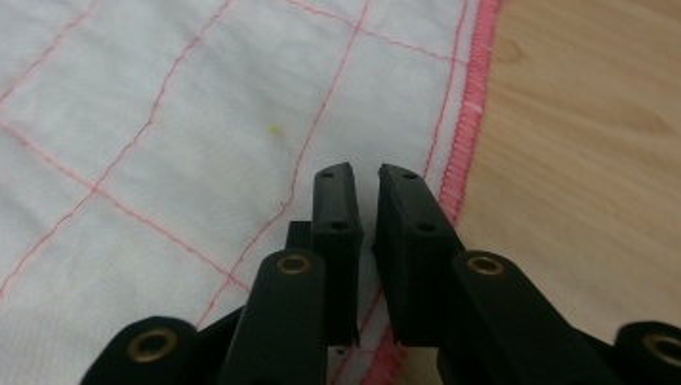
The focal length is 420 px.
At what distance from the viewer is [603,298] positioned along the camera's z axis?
0.364 ft

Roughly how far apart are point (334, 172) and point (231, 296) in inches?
1.43

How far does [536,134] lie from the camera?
0.429 ft

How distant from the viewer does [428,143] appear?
0.127m

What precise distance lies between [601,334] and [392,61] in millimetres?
98

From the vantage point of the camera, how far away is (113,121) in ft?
0.400

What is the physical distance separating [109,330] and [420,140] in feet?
0.319

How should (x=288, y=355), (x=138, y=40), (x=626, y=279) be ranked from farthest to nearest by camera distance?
(x=138, y=40), (x=626, y=279), (x=288, y=355)

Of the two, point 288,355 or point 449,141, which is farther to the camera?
point 449,141

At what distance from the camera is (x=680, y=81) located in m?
0.144

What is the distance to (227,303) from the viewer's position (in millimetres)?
90

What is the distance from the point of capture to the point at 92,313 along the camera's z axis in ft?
0.326

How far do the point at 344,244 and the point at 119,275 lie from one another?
6.5 centimetres

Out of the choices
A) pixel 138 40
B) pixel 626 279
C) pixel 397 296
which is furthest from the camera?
pixel 138 40

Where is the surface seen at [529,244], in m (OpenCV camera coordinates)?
(0.052, 0.014, 0.116)

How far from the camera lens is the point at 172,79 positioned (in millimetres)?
129

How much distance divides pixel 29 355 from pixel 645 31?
21.6 cm

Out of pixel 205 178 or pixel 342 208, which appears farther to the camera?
pixel 205 178

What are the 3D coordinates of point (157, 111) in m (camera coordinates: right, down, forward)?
(-0.056, -0.025, 0.124)

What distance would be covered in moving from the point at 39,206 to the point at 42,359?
4.0cm

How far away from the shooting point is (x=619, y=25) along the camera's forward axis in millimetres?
153

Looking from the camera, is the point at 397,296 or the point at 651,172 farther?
the point at 651,172

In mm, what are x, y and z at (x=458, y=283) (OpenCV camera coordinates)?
(19, 15, 70)
